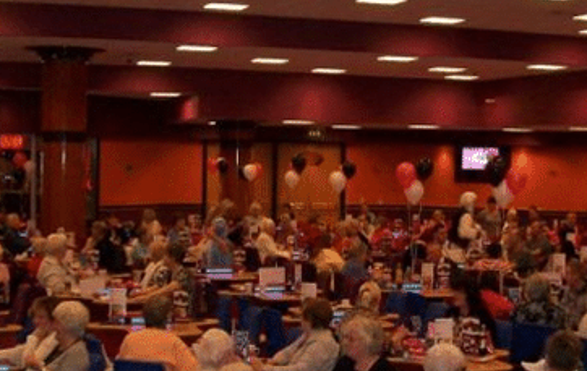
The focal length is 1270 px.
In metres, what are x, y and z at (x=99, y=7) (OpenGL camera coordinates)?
(-2.35, 2.17, -15.48)

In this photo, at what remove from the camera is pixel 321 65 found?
2027cm

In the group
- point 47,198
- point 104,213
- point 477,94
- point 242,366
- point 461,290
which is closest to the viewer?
point 242,366

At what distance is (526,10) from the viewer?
14.5 meters

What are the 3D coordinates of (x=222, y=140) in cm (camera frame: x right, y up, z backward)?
(-148, 95, -2667)

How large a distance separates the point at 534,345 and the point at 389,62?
9550mm

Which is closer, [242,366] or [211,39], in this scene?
[242,366]

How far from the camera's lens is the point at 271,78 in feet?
73.7

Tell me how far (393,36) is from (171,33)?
303 centimetres

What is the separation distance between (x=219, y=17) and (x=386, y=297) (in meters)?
4.56

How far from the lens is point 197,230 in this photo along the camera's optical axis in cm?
2233

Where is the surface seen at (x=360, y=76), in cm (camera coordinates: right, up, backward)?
(122, 196, -2282)

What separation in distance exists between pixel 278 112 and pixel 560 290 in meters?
9.76

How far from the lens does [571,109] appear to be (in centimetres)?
1968

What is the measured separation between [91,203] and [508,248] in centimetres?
1241

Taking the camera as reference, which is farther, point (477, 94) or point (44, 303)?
point (477, 94)

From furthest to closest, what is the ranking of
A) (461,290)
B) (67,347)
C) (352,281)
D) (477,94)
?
(477,94) > (352,281) > (461,290) > (67,347)

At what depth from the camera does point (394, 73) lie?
21817mm

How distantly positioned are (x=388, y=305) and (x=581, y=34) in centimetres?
596

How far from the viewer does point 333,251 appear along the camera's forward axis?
1541 centimetres

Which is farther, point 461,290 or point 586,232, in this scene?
point 586,232

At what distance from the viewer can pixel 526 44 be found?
692 inches

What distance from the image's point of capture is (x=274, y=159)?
29592mm
